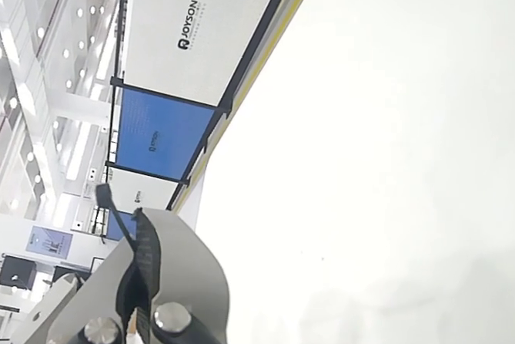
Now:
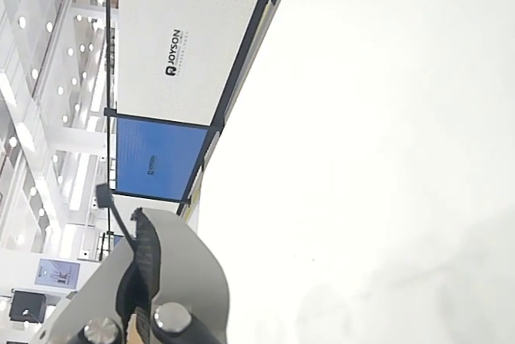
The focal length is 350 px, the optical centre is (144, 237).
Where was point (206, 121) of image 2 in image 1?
[214, 101]
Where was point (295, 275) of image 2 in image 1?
[302, 275]
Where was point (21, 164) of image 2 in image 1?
[20, 127]
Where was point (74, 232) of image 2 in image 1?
[69, 202]
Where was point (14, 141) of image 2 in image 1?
[14, 102]
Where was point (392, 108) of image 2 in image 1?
[434, 113]
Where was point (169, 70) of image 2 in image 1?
[182, 43]
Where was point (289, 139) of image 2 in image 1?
[309, 133]
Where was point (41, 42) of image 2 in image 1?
out of view
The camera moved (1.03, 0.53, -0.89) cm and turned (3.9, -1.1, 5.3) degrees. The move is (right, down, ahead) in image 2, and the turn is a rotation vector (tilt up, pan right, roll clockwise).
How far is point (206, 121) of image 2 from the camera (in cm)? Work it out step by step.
In image 1: (214, 101)
Lens distortion: small
Corrected for the turn = (214, 101) rotated by (-3.9, 1.1, -5.3) degrees = (208, 121)
Disparity in x = 208 − 206 = 2 px, too small to triangulate
Depth by eye ≈ 295.4 cm
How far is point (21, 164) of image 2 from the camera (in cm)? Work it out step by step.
In image 1: (20, 127)
Lens distortion: small
Corrected for the turn = (20, 127) rotated by (-3.9, 1.1, -5.3) degrees = (21, 165)
Disparity in y = 165 − 164 = 1 px, too small to triangulate
Depth by eye ≈ 721.3 cm
